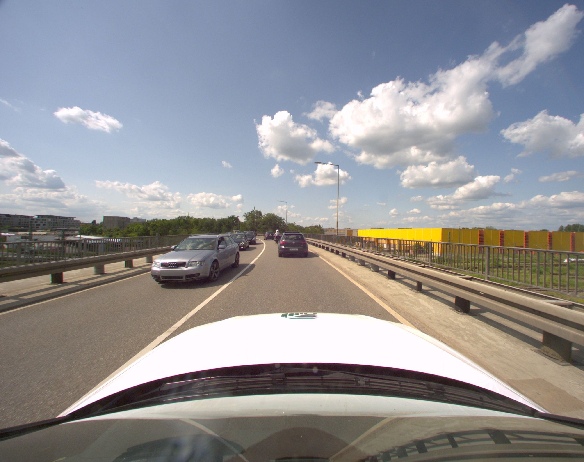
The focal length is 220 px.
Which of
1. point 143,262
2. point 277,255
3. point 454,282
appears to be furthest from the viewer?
point 277,255

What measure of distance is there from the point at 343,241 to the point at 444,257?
12.6 m

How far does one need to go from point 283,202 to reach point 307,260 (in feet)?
138

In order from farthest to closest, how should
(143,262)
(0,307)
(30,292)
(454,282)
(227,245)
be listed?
(143,262) → (227,245) → (30,292) → (0,307) → (454,282)

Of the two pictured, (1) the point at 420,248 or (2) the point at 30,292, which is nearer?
(2) the point at 30,292

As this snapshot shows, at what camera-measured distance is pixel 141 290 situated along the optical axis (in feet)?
19.6

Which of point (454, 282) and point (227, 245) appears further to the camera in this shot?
point (227, 245)

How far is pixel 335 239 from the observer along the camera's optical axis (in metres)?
23.1

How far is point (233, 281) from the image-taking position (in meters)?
6.77

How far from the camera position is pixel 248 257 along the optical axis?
42.7ft

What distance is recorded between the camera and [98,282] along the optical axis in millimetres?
6619

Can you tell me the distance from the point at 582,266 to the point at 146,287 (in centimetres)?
1015

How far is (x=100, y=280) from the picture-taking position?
6882mm

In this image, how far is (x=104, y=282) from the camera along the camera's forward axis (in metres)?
6.81

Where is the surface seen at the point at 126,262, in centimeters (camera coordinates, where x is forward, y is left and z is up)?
(877, 679, -128)

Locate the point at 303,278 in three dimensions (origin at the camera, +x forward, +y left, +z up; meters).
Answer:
(7.15, -0.23, -1.57)

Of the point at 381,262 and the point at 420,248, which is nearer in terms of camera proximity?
the point at 381,262

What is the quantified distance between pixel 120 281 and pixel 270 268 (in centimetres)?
501

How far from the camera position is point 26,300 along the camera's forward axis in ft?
16.3

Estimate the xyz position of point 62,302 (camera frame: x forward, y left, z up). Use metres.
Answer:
(5.00, 5.33, -1.64)

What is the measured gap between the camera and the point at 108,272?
25.8ft

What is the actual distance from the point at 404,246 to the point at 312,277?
5.92 m

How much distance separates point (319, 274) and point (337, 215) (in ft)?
54.1
